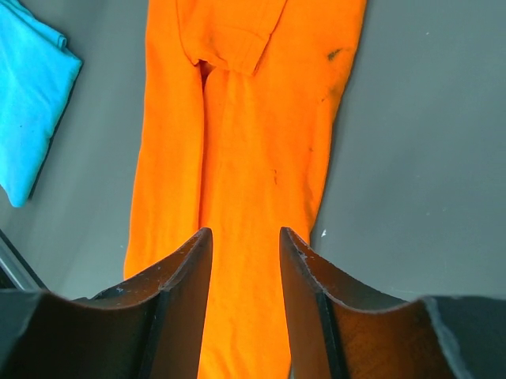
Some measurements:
Should the gripper move right or left so that it ends up farther from the turquoise shirt at x=32, y=87?
right
To reach the turquoise shirt at x=32, y=87, does the orange strip at x=245, y=135 need to go left or right, judging by the image?
left
In the direction the gripper is pointing, would moving 30 cm take the fingertips beyond the orange strip at x=245, y=135? Yes or no?
yes
